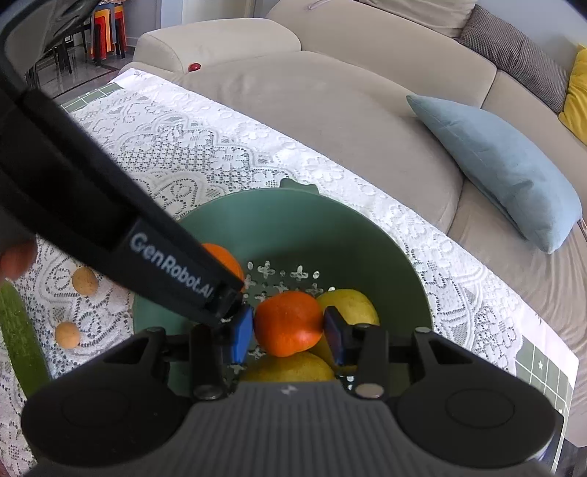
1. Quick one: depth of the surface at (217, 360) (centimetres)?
7.4
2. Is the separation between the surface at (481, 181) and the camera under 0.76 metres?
yes
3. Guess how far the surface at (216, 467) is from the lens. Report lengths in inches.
1.4
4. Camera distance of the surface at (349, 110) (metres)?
0.518
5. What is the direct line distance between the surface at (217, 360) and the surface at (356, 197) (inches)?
12.7
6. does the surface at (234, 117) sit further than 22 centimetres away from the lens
yes
